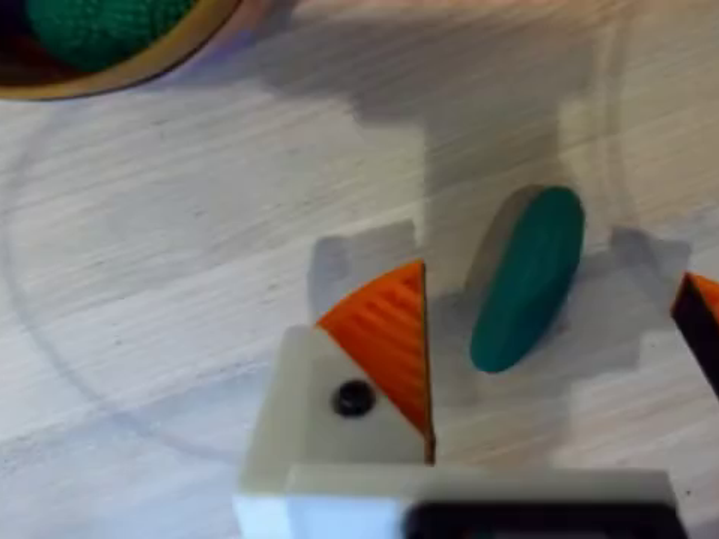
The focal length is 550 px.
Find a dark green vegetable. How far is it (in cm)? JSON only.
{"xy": [528, 294], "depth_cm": 23.4}
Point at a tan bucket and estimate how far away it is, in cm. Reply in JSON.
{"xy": [110, 78], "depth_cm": 13.3}
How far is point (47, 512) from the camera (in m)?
0.274
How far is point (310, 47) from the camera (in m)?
0.224
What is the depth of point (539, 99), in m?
0.238
